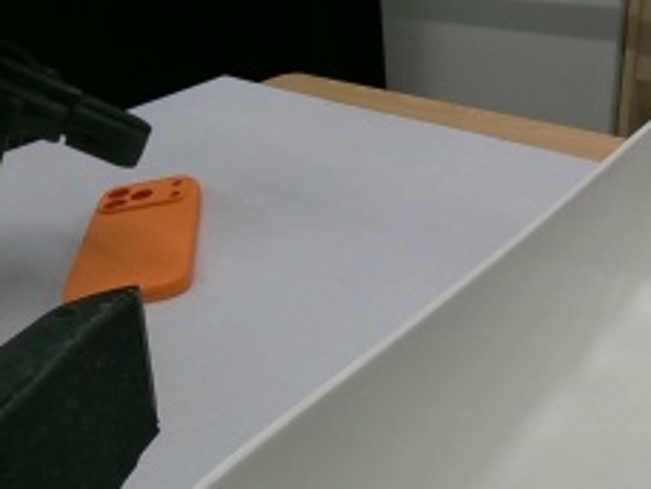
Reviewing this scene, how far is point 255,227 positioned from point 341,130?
0.571 ft

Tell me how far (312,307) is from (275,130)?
29.4 centimetres

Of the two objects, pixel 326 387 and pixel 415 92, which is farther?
pixel 415 92

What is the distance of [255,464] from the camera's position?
0.142 m

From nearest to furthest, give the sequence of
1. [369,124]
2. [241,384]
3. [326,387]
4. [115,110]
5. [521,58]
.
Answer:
[326,387] → [241,384] → [115,110] → [369,124] → [521,58]

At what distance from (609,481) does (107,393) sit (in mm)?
200

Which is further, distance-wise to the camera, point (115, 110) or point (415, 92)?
point (415, 92)

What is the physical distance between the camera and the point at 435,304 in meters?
0.176

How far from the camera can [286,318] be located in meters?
0.340

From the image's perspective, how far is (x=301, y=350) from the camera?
1.032 ft

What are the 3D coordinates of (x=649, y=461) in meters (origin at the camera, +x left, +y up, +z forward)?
(-0.123, -0.082, 0.219)

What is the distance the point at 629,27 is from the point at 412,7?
24.31 inches

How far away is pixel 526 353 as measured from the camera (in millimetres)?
227

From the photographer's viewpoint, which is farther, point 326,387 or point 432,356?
point 432,356

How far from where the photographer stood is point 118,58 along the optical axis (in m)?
1.223

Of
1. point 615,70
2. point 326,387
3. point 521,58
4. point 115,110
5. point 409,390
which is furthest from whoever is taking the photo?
point 521,58

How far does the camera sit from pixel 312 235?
16.29 inches

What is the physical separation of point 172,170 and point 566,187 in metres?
0.323

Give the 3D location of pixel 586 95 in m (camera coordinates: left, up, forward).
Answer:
(-0.649, 0.370, 1.488)

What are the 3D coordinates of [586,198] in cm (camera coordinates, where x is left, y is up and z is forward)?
(-9.9, 1.7, 22.6)

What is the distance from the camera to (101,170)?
0.569 m

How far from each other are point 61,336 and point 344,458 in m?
0.106

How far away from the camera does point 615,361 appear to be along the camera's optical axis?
265 mm
